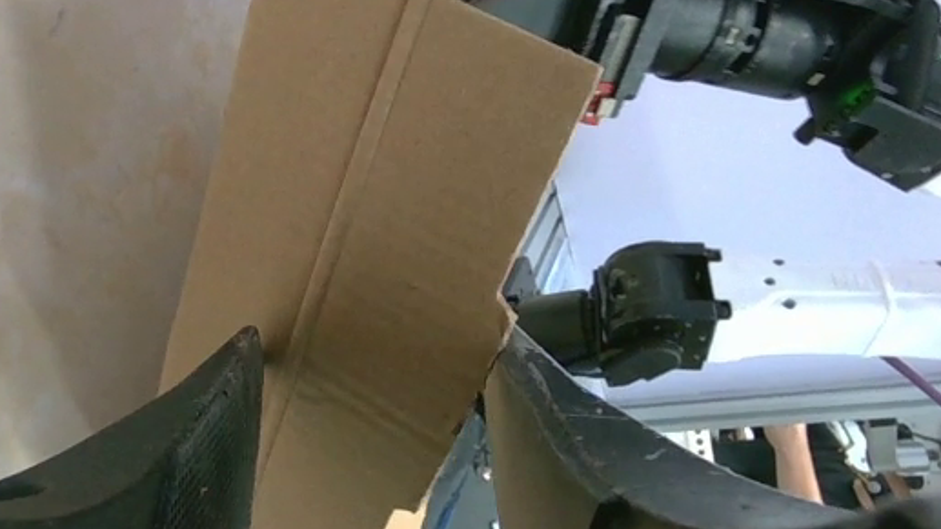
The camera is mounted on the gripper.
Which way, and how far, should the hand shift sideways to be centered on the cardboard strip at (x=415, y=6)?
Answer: Right by 0.2 inches
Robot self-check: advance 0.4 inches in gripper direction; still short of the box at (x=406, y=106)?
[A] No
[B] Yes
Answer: [B]
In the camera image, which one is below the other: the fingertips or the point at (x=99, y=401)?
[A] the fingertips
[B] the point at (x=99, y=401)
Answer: [B]
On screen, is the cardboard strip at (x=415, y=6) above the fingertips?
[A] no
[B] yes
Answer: [B]
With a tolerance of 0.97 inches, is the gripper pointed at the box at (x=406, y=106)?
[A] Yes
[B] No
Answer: [B]
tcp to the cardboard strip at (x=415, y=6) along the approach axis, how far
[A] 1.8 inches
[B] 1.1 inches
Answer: [B]
